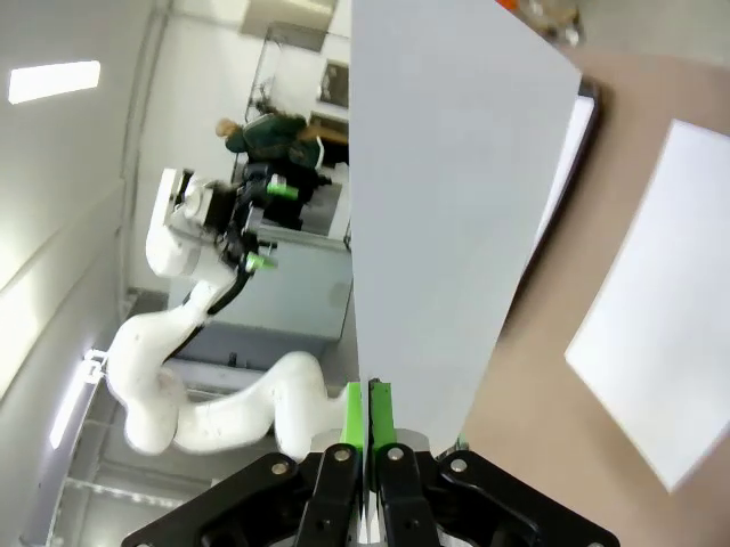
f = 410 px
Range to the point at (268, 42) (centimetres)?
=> The camera is 336.5 centimetres from the point at (268, 42).
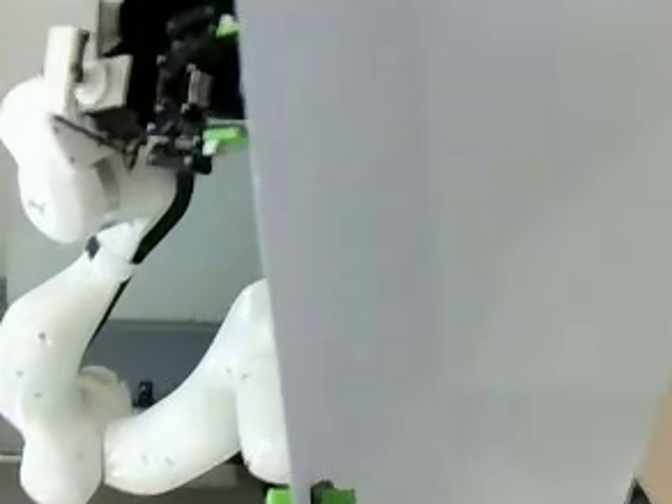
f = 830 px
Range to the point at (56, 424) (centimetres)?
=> The camera is 99.0 centimetres from the point at (56, 424).
